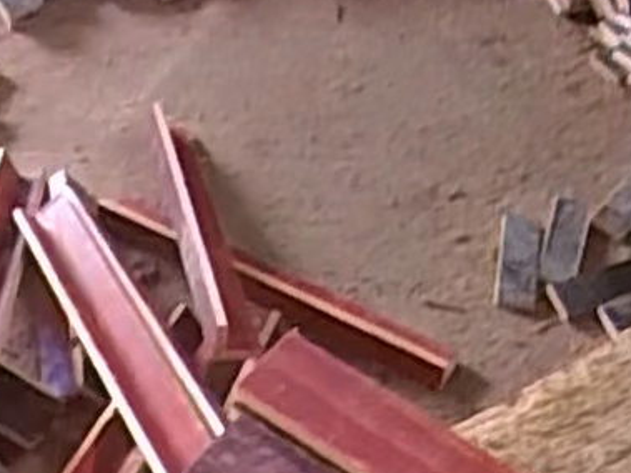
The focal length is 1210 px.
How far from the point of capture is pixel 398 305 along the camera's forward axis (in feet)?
5.009

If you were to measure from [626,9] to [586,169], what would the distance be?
30.3 cm

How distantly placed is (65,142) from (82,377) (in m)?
0.440

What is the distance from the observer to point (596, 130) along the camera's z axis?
178.9cm

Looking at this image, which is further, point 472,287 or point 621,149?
point 621,149

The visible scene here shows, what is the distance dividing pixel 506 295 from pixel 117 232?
50.2 cm

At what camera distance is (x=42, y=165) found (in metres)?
1.683

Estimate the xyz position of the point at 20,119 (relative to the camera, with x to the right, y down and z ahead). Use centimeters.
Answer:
(-41.8, -16.7, 169.3)

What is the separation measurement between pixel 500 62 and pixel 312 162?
0.362 metres

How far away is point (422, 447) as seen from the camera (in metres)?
0.595

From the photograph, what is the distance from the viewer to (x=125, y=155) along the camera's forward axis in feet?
5.463

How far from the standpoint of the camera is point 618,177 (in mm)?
1668

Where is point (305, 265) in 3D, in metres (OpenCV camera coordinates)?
(-0.013, 0.037, 1.542)

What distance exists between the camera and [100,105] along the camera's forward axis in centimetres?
169.8

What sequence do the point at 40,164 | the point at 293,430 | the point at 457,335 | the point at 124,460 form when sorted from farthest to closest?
1. the point at 40,164
2. the point at 457,335
3. the point at 124,460
4. the point at 293,430

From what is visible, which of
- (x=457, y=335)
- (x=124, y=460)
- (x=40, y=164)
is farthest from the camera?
(x=40, y=164)

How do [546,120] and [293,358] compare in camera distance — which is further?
[546,120]

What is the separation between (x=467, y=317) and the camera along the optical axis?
152.0 cm

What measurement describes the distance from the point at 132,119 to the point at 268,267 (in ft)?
1.162

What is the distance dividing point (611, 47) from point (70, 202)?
33.47 inches

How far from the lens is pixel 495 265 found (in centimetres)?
157.0

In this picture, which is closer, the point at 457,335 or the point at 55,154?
the point at 457,335

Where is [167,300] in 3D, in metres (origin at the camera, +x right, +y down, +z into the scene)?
(-0.187, 0.081, 1.513)
